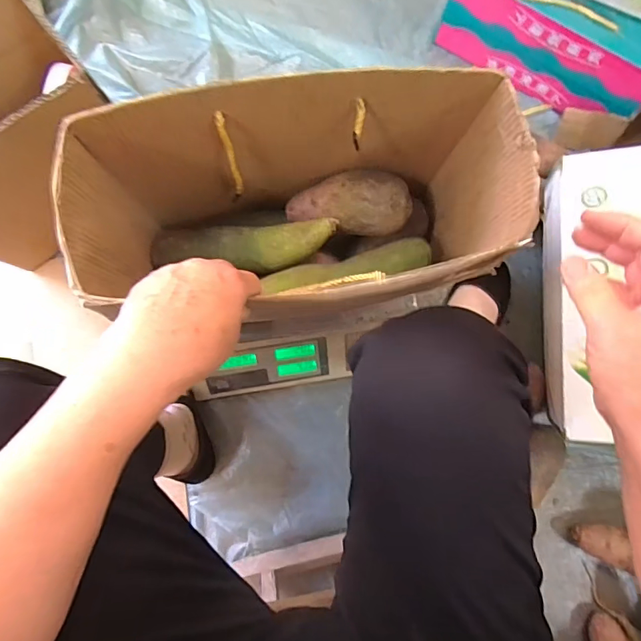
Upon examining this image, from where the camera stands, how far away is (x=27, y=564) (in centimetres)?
20.7

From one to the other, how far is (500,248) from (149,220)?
1.311 feet

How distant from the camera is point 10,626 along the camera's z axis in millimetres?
204

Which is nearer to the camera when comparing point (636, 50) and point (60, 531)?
point (60, 531)

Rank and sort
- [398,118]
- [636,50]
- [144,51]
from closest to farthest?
1. [398,118]
2. [636,50]
3. [144,51]

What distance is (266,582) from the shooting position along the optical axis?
61.7 centimetres

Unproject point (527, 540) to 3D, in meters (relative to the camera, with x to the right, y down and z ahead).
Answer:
(0.136, 0.145, 0.295)

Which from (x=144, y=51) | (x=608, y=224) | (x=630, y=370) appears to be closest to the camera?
(x=630, y=370)

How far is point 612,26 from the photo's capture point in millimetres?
627

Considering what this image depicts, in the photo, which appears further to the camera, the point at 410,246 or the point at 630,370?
the point at 410,246

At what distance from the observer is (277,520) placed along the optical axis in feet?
2.157

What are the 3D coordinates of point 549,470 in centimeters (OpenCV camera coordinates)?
(31.5, 20.7, 61.7)

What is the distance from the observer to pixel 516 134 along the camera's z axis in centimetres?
36.5

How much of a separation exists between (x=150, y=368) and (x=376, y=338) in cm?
15.3

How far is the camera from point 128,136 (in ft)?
1.222

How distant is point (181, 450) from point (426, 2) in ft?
2.738

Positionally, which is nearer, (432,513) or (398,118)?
(432,513)

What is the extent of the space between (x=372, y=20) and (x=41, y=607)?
896 mm

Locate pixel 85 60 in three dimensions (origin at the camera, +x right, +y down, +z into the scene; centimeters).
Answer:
(-38.3, -42.4, 72.9)

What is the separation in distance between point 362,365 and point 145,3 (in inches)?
30.77

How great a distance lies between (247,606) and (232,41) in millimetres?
809

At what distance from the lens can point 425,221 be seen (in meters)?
0.578

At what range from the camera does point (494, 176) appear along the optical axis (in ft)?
1.353
